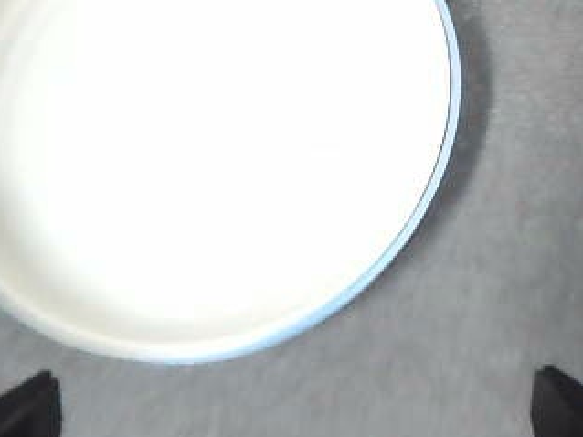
Input: Please report the distance between the lens and the white plate @ (190,112). In inches, please. Just the number.
Output: 13.6
Input: Give the depth of the point at (287,136) relative to the camera. In inches, please. Just the number.
Output: 13.0
Input: Compute the depth of the point at (19,412) in camera coordinates. In inches, please. Just the number.
Output: 4.2
Input: What's the depth to the point at (212,24)? In inches, please. Just the number.
Output: 13.9
Input: What distance separates the point at (540,112) from the camera? In inches, please. Just the number.
Output: 12.3
Input: the depth at the point at (293,145)? In inches, please. Just the number.
Output: 13.0
